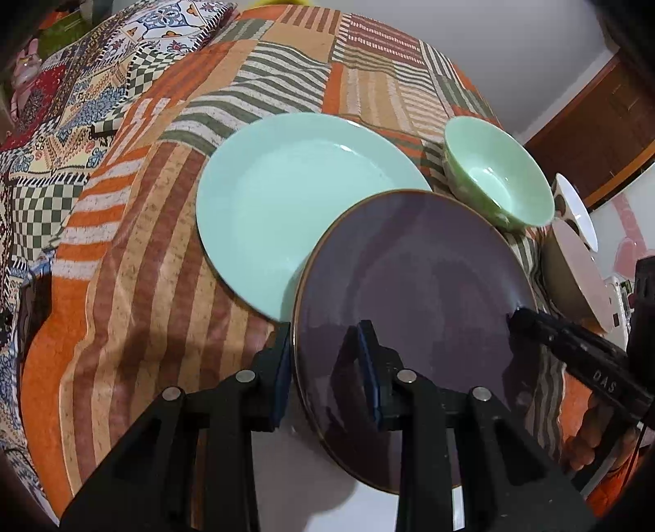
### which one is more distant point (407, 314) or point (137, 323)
point (407, 314)

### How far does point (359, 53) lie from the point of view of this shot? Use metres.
0.340

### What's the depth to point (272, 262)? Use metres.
0.144

